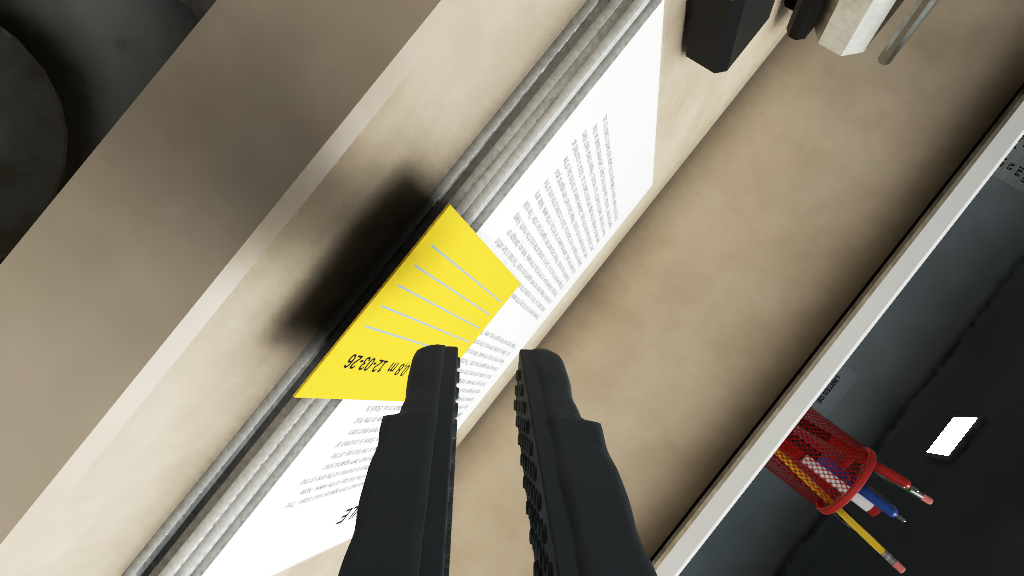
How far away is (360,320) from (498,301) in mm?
117

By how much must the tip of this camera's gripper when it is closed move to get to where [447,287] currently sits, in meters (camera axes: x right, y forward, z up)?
(-0.018, 0.074, 0.023)

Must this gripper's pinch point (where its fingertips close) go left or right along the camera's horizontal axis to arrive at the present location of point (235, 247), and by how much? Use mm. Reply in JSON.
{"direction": "left", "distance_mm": 72}

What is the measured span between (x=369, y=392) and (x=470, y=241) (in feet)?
0.23

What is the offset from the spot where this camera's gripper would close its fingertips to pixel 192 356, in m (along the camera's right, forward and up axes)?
(-0.087, 0.020, 0.003)

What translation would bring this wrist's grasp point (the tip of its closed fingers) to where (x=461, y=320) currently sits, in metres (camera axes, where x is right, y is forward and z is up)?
(-0.016, 0.113, 0.009)

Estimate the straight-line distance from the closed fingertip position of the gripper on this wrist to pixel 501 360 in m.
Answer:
0.24

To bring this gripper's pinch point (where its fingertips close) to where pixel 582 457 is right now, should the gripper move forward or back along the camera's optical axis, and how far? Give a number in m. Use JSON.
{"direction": "back", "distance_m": 0.051}

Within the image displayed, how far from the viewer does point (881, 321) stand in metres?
4.52

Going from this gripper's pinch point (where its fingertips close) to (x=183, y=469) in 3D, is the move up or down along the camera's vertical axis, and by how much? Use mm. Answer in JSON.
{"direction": "down", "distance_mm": 41}

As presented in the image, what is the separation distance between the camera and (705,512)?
0.54 metres

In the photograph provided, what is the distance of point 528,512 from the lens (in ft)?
0.40

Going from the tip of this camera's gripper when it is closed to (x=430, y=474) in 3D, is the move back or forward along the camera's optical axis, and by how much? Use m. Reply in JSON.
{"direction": "back", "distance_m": 0.058}

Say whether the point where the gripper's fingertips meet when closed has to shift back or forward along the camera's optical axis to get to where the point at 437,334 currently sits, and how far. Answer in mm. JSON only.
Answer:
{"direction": "forward", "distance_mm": 99}

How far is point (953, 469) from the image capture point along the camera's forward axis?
127.12 inches

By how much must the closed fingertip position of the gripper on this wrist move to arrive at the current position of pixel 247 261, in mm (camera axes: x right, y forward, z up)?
(-69, 15, 31)

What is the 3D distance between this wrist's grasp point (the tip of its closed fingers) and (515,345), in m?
0.25

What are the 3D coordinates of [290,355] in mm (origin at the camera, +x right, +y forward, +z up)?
(-81, 233, -25)

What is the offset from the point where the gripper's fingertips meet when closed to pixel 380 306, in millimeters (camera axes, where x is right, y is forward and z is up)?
(-35, 36, 17)

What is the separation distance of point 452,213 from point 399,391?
0.337 feet
